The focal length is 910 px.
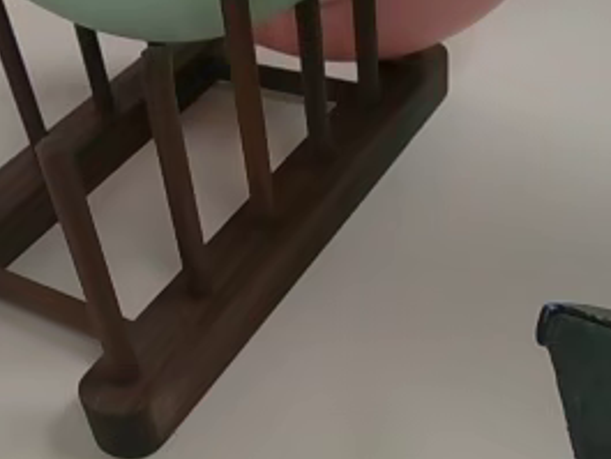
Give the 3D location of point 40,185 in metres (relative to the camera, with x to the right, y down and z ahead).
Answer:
(-0.092, -0.015, 0.308)

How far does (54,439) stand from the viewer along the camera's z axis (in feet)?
0.785

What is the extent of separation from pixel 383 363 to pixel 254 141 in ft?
0.234

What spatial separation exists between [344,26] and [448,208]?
0.235 ft

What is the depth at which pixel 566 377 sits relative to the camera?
0.106m

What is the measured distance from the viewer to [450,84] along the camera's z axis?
36.2 centimetres

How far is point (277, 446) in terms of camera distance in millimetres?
232

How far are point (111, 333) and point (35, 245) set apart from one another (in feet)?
0.320

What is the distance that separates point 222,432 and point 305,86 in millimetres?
113

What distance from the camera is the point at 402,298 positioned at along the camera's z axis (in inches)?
10.69

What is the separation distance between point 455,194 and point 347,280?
5.3cm

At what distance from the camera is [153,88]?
0.215 metres

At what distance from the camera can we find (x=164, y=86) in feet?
0.707

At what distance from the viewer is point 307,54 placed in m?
0.282

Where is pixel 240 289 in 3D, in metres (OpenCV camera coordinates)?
(-0.019, 0.018, 0.257)

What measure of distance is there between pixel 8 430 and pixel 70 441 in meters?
0.020

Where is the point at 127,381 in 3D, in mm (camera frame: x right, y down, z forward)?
(-46, 40, 230)

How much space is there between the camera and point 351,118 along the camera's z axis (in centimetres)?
32.3
